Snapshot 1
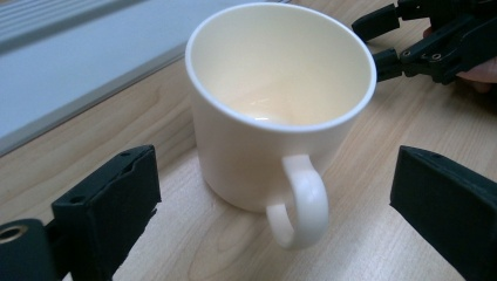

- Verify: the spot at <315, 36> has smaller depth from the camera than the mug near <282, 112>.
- Yes
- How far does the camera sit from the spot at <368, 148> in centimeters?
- 19.7 centimetres
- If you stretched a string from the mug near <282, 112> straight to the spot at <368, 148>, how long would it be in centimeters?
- 7.6 centimetres
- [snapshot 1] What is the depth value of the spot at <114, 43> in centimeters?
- 21.7 centimetres
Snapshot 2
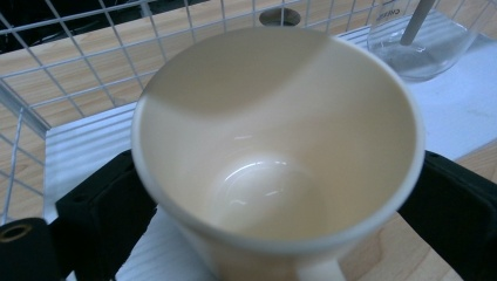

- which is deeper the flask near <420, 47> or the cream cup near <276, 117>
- The flask
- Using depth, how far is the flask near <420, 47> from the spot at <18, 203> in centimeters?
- 30.6 centimetres
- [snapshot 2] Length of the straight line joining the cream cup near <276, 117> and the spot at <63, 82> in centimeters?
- 23.9 centimetres
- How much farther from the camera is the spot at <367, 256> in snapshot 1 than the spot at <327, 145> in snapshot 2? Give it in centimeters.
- 4.5 centimetres
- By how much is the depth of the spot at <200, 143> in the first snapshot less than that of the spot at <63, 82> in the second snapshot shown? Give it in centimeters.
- 11.6 centimetres
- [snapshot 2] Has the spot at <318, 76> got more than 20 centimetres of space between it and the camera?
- No
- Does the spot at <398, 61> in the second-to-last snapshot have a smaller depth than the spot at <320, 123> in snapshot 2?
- No
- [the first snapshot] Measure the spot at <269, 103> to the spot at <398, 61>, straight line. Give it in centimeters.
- 11.2 centimetres
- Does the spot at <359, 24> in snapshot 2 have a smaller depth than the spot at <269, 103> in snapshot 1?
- No
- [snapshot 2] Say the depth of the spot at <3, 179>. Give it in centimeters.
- 18.5 centimetres
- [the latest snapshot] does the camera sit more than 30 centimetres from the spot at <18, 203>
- No
